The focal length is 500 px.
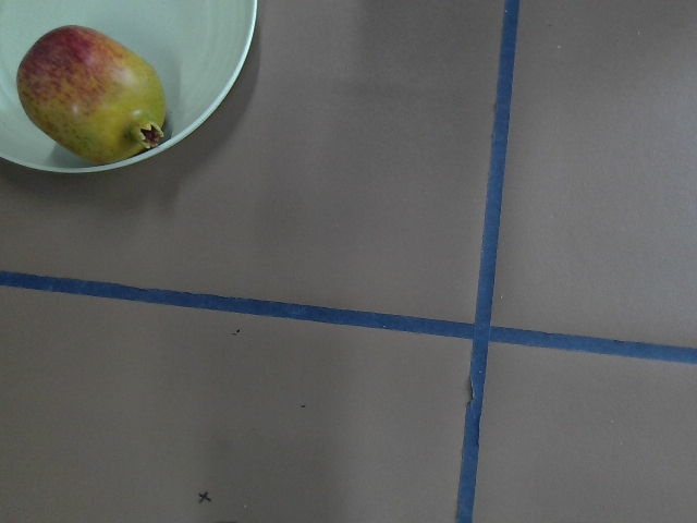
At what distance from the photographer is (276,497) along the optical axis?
0.327m

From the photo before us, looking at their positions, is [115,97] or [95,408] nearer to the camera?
[115,97]

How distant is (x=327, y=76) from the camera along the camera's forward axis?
34.7cm

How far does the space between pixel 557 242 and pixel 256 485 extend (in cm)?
25.4

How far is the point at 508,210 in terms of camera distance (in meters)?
0.336

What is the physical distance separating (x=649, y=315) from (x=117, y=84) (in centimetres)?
35.5

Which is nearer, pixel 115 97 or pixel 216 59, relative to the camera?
pixel 115 97

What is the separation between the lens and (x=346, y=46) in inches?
13.73

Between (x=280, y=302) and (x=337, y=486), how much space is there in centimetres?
12.5

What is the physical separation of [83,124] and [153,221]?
0.270 ft

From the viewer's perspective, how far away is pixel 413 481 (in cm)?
32.5

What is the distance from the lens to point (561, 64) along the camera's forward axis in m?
0.344

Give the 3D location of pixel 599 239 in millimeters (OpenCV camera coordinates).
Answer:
(165, -14, 333)

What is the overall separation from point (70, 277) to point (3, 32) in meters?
0.178

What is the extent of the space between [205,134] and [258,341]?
0.146 metres

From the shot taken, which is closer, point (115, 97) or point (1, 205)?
point (115, 97)

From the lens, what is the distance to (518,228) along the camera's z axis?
33.5cm

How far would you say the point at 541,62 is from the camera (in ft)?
1.129

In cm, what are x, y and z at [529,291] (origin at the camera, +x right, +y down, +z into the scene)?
(11.9, 2.1, 33.2)

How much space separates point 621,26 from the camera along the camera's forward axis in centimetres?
34.5

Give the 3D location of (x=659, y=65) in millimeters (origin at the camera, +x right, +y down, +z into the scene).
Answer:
(211, -132, 342)
